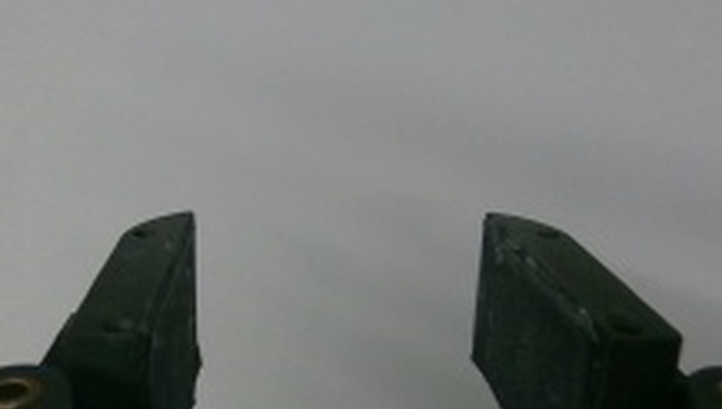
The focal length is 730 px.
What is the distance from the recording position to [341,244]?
167 millimetres

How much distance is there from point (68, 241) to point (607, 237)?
0.127m

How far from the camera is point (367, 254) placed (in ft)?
0.541

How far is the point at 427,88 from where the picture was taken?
18.3 centimetres

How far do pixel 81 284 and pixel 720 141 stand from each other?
0.490 ft

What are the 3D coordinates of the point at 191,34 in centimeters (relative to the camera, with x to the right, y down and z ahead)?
(-4.8, -4.8, 20.3)

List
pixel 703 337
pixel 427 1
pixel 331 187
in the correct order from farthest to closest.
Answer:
pixel 427 1 → pixel 331 187 → pixel 703 337

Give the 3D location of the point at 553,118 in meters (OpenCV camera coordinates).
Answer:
(0.044, -0.020, 0.174)

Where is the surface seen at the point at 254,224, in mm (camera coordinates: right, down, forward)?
(-26, 5, 172)

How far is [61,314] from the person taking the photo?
16.8 centimetres

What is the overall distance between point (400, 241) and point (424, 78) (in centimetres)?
4.5

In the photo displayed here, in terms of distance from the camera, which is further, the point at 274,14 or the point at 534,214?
the point at 274,14

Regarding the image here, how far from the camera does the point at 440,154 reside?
0.570 feet

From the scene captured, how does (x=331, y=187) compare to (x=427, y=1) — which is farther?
(x=427, y=1)

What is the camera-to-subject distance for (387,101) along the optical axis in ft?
0.599

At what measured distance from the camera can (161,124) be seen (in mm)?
190

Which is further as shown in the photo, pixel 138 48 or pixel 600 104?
pixel 138 48

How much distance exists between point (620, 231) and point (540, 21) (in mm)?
59

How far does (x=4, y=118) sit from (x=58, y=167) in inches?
1.11

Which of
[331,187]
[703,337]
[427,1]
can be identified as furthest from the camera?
[427,1]

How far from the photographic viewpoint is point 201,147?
0.185 meters

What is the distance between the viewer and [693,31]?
7.07 inches

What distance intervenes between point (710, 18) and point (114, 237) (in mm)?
152
